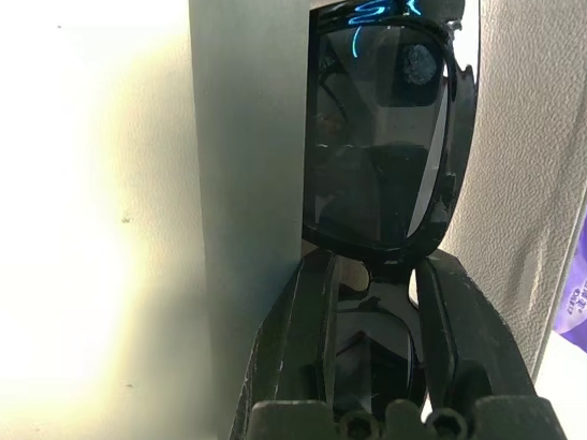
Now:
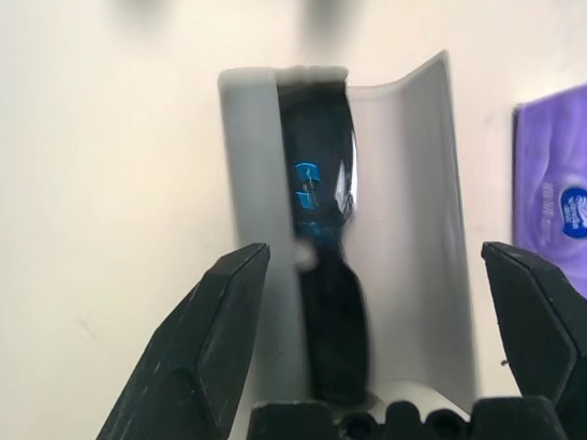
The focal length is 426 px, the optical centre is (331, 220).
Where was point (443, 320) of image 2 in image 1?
hidden
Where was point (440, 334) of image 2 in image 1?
hidden
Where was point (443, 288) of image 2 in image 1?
hidden
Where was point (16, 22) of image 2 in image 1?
out of view
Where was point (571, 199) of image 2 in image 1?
out of view
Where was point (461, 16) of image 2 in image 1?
out of view
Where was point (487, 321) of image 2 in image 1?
hidden
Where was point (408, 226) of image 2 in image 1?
hidden
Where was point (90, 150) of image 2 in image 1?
out of view
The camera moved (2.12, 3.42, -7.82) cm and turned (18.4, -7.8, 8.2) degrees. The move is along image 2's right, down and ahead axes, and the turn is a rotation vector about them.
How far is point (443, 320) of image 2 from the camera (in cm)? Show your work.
In image 1: hidden, so can't triangulate
Estimated depth ≈ 19.7 cm
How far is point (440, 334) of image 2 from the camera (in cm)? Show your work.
In image 1: hidden, so can't triangulate
Estimated depth ≈ 20.1 cm
